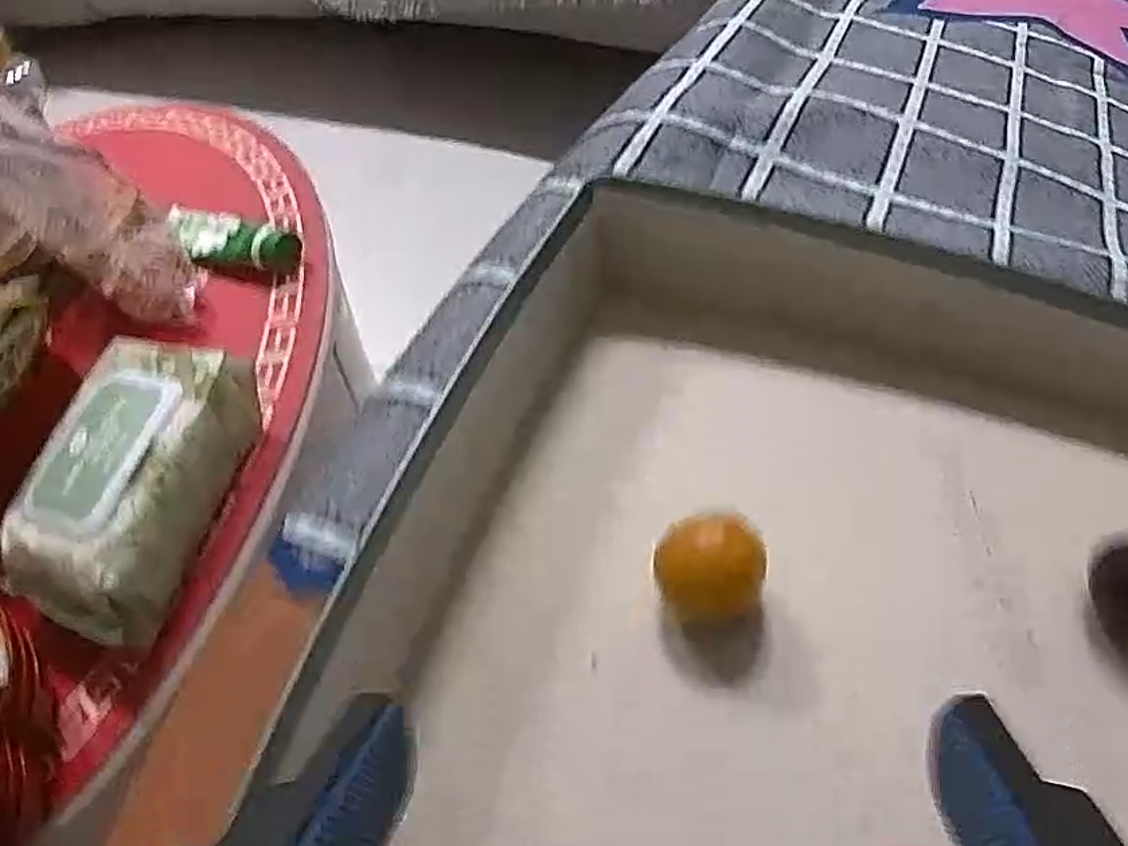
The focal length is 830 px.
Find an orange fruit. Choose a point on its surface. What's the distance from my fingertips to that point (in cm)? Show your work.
Where the fingertips would meet: pixel (668, 701), depth ≈ 13.1 cm
Orange fruit: pixel (709, 564), depth ≈ 15.1 cm
Forward = object depth - fingertip depth = 15.1 - 13.1 = 2.0 cm
Right of the fingertips ≈ 0.7 cm
Down from the fingertips ≈ -2.0 cm
Straight-line distance = sqrt(forward^2 + right^2 + down^2) = sqrt(2.0^2 + 0.7^2 + (-2.0)^2) = 2.9 cm
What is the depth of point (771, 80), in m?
0.280
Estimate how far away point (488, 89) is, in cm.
117.6
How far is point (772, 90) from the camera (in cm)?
27.4
